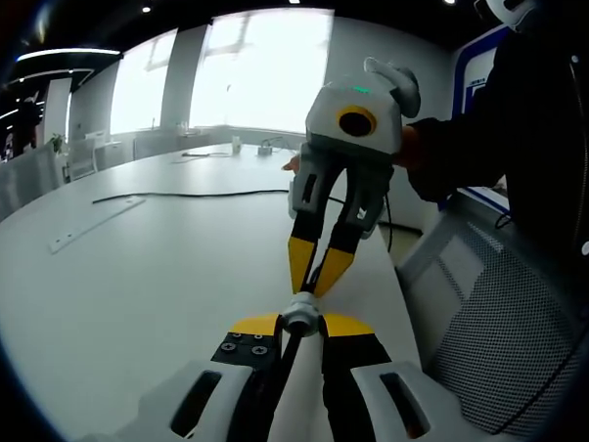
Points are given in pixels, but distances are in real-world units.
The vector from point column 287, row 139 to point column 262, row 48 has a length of 132 centimeters.
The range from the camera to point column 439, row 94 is 165 centimeters.
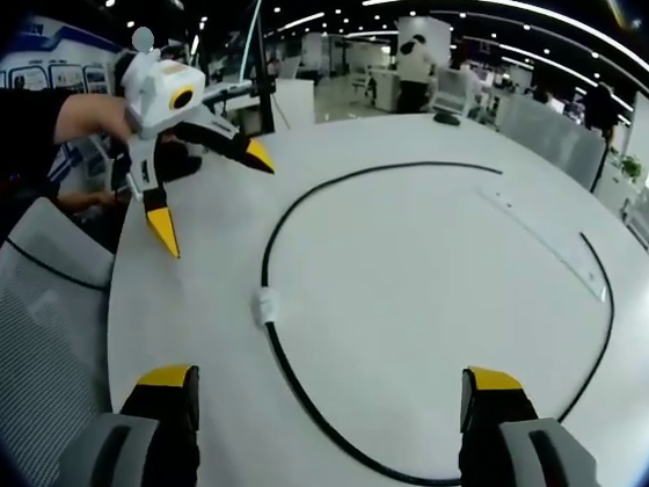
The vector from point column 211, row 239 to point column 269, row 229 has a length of 8 centimeters.
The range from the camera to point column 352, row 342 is 19 centimeters.
